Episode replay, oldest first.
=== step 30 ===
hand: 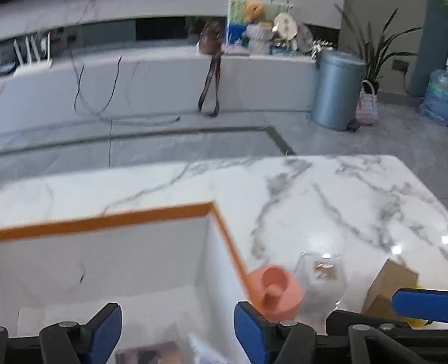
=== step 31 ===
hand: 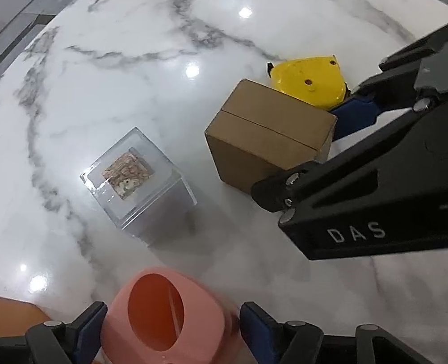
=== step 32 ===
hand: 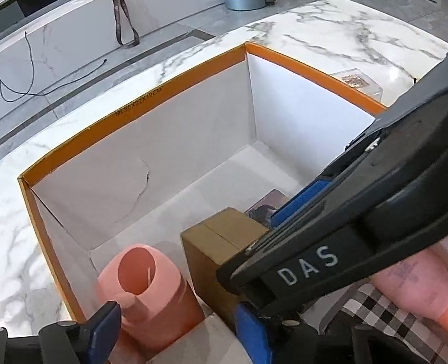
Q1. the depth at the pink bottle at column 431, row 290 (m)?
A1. 0.18

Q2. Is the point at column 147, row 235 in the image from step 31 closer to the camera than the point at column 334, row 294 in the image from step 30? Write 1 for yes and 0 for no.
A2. 1

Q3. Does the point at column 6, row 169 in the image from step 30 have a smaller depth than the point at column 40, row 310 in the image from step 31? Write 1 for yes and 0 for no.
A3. 0

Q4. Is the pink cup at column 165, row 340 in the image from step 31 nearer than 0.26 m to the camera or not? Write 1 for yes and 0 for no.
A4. 1

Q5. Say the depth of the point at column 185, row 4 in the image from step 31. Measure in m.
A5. 0.32

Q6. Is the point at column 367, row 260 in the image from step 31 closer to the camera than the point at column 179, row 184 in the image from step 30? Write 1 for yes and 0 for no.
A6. 1

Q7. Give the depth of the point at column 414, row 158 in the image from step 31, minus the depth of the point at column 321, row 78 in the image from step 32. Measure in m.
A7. -0.15

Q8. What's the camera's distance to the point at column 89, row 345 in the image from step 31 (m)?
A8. 0.10

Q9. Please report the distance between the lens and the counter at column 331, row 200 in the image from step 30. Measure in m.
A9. 0.51

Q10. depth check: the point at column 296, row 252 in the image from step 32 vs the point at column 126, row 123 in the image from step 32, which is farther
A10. point at column 126, row 123 in the image from step 32

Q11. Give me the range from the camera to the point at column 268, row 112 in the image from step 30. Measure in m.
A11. 1.83

